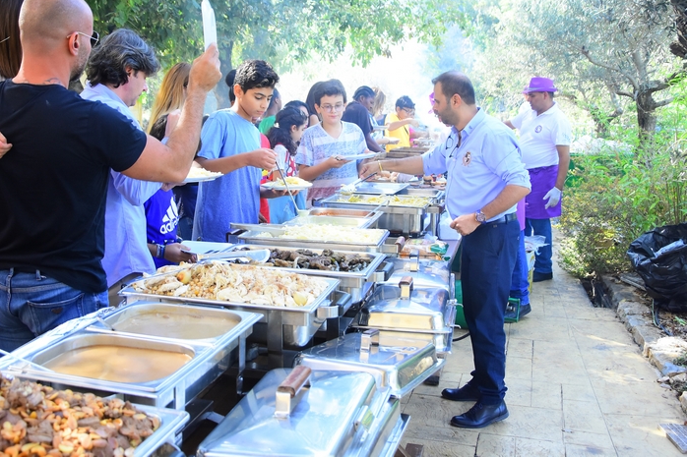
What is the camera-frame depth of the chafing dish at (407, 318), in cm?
219.3
